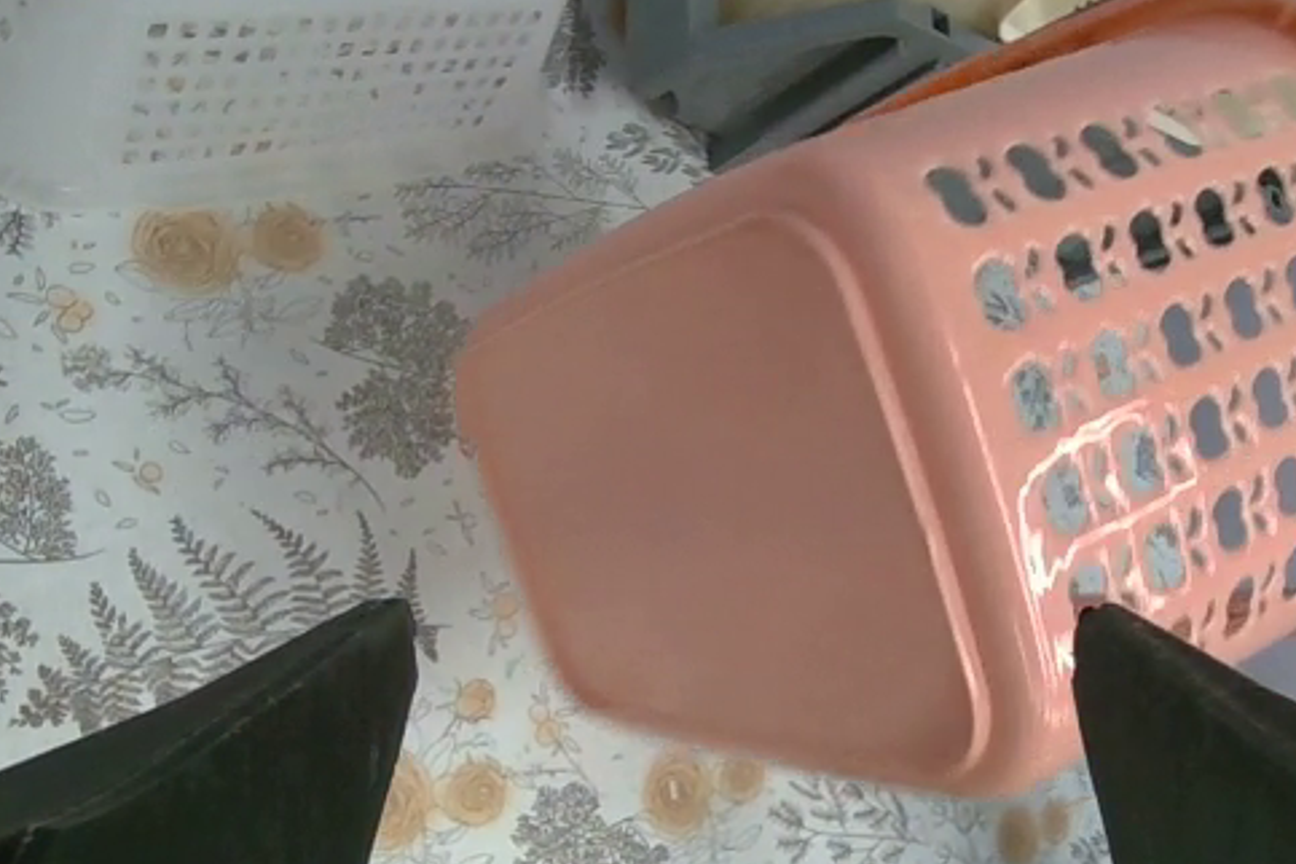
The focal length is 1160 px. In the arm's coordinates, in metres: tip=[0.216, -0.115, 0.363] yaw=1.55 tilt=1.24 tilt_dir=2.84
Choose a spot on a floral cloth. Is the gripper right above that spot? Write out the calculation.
Floral cloth: at (41, 452)
Going straight down, the gripper lands at: (129, 717)
Offset right in the image ≈ -0.041 m
Offset up in the image ≈ 0.092 m
Image right, in the arm's axes = (cos(yaw), sin(yaw)) = (cos(1.55), sin(1.55)) = (0.021, 1.000)
Image up, in the arm's axes = (-sin(yaw), cos(yaw)) = (-1.000, 0.021)
Move = offset right × image right + offset up × image up = -0.041 × (0.021, 1.000) + 0.092 × (-1.000, 0.021) = (-0.093, -0.039) m
New position = tip + move = (0.216, -0.115) + (-0.093, -0.039) = (0.123, -0.154) m
Length of the move = √((-0.093)² + (-0.039)²) = 0.101 m
Lined up (within 0.02 m)? 0.101 ≥ 0.02, so no
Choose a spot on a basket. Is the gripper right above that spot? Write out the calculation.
Basket: at (224, 4)
Going straight down, the gripper lands at: (129, 717)
Offset right in the image ≈ -0.022 m (measured in the arm's xy plane; from this camera angle, the point appears right of the landing spot)
Offset up in the image ≈ 0.232 m
Image right, in the arm's axes = (cos(yaw), sin(yaw)) = (cos(1.55), sin(1.55)) = (0.021, 1.000)
Image up, in the arm's axes = (-sin(yaw), cos(yaw)) = (-1.000, 0.021)
Move = offset right × image right + offset up × image up = -0.022 × (0.021, 1.000) + 0.232 × (-1.000, 0.021) = (-0.232, -0.017) m
New position = tip + move = (0.216, -0.115) + (-0.232, -0.017) = (-0.016, -0.132) m
Length of the move = √((-0.232)² + (-0.017)²) = 0.233 m
Lined up (within 0.02 m)? 0.233 ≥ 0.02, so no
